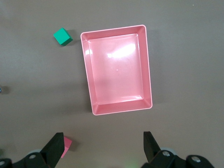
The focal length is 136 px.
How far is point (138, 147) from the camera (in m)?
0.68
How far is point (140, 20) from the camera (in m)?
0.57
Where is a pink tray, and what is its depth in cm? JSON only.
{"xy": [147, 70], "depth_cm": 52.8}
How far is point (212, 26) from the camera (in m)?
0.58
